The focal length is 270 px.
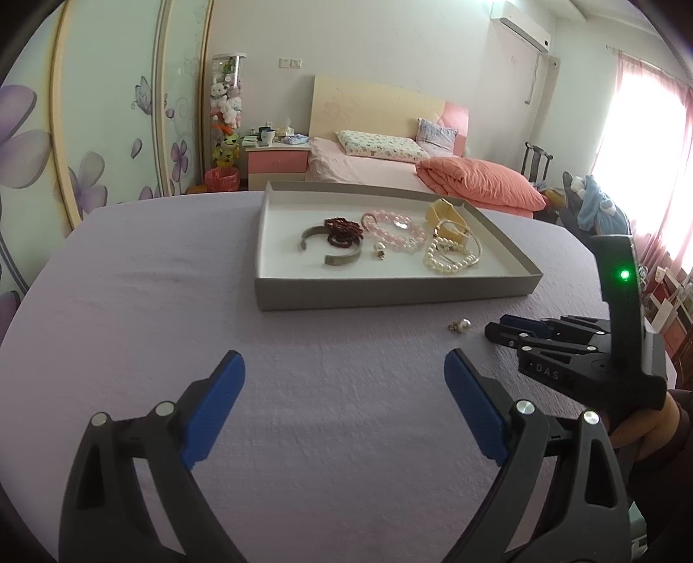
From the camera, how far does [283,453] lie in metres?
0.130

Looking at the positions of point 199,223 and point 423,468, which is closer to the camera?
point 423,468

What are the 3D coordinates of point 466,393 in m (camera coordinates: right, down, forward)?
(0.046, 0.042, 0.088)

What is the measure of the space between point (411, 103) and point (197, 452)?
98.06 inches

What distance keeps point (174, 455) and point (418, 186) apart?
1.588 m

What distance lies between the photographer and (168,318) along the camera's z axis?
186 mm

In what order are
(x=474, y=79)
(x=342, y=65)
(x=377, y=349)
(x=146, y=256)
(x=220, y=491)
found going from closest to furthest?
1. (x=220, y=491)
2. (x=377, y=349)
3. (x=146, y=256)
4. (x=342, y=65)
5. (x=474, y=79)

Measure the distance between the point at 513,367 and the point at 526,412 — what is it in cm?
17.1

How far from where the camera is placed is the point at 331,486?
0.390 ft

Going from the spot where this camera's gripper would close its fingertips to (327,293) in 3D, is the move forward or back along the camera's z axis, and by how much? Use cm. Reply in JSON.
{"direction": "forward", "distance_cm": 7.8}

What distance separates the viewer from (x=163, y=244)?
257mm

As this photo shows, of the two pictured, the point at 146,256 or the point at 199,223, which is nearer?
the point at 146,256

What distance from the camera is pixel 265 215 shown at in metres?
0.290

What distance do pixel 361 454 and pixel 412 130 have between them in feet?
8.085

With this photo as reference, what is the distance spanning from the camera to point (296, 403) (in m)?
0.157

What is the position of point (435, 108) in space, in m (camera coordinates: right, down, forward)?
(0.818, -1.578, 1.925)

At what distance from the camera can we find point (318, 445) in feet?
0.452

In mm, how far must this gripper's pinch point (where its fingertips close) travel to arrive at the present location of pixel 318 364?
59

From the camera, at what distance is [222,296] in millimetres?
215

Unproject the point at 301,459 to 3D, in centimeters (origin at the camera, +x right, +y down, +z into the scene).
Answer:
(-2.6, 10.3, 12.9)

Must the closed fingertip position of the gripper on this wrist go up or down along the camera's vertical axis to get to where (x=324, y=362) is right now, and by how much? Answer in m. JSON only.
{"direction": "down", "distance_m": 0.022}

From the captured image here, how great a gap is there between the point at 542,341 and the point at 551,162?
3211mm

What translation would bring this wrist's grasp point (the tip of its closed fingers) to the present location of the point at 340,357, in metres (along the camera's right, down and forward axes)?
(-0.003, 0.020, 0.059)

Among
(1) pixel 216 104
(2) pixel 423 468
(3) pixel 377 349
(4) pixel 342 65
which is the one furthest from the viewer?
(4) pixel 342 65

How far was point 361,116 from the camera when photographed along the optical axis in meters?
1.873

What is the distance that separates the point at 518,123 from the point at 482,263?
317.4 centimetres

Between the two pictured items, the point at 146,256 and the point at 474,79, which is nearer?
the point at 146,256
